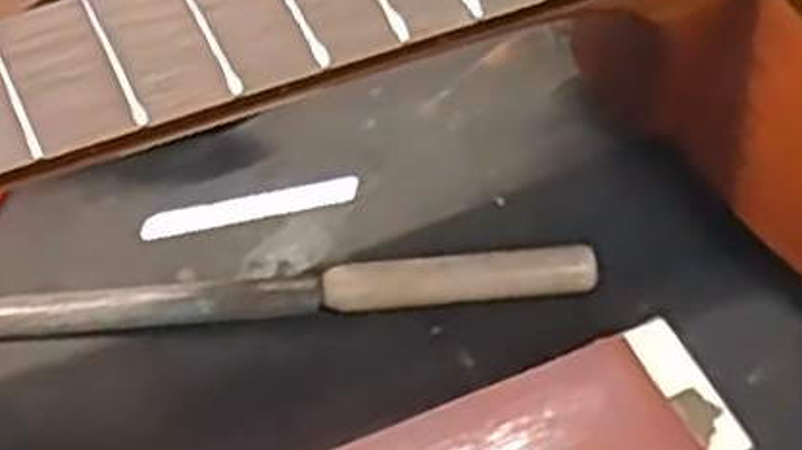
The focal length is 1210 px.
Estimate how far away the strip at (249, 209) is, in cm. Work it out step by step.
Edge pixels: (139, 230), (357, 188)
Actual size ~ 8.0 cm
Apparent size = sqrt((357 - 139)**2 + (230 - 188)**2) = 222 px
Distance = focal length * actual size / apparent size = 1210 * 8.0 / 222 = 43.6 cm
